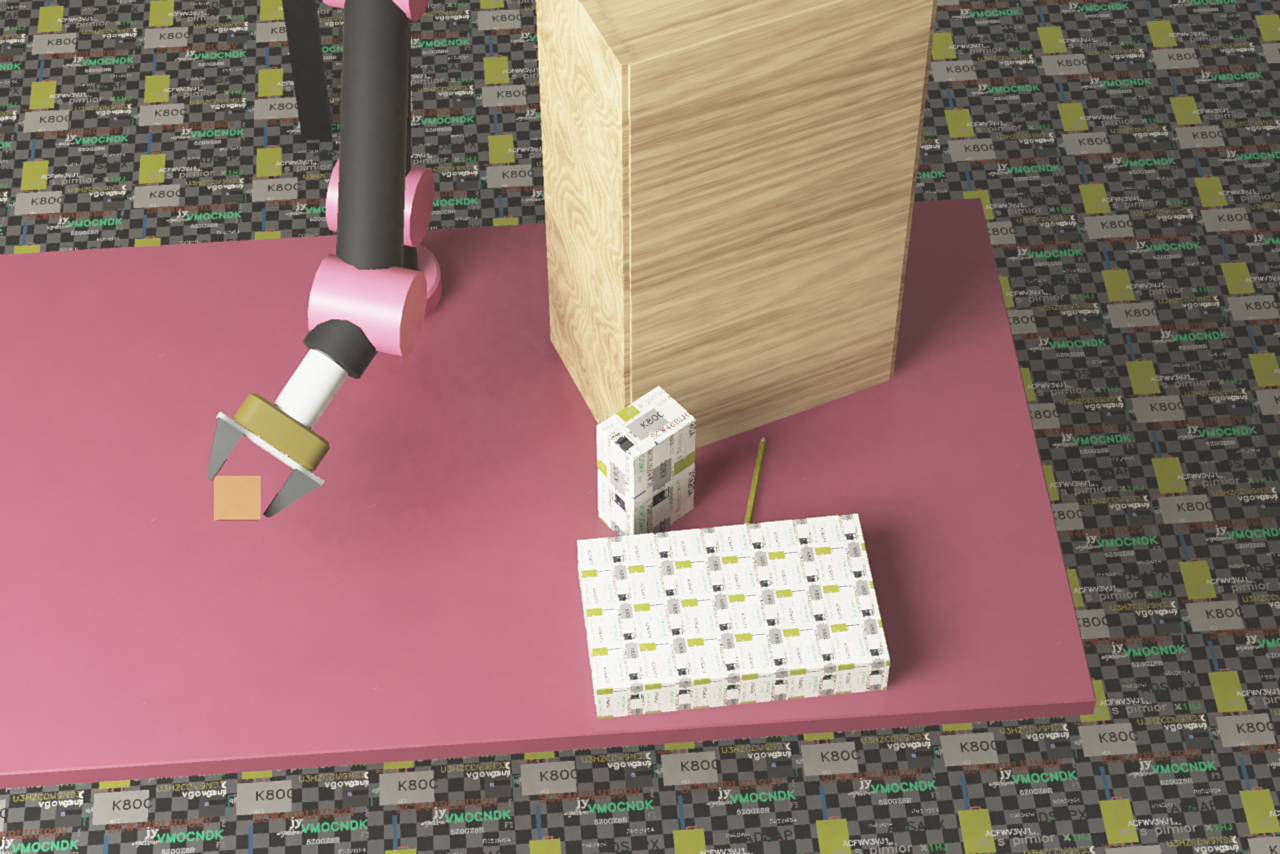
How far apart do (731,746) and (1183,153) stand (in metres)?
1.450

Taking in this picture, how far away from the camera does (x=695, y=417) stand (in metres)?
2.817

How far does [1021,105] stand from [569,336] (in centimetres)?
180.5

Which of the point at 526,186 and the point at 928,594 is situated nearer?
the point at 928,594

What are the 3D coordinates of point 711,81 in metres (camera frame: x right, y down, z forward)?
(0.069, -0.332, 2.429)

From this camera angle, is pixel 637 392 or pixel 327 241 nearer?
pixel 637 392

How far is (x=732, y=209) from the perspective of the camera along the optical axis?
258.1 centimetres

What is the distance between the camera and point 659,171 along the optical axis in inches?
98.09

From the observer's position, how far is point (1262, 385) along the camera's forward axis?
13.257 feet

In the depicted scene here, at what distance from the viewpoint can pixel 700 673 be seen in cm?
260.1

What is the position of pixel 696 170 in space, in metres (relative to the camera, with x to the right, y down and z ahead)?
(0.056, -0.255, 2.514)

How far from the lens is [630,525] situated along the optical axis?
2.740m

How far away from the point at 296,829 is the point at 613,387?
42.15 inches

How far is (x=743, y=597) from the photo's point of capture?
8.733 feet

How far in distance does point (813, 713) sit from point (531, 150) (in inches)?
76.62

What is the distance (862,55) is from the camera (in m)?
2.494

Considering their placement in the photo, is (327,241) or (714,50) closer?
(714,50)

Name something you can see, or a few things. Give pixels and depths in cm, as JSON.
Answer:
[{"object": "box", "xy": [646, 465], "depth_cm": 267.2}]
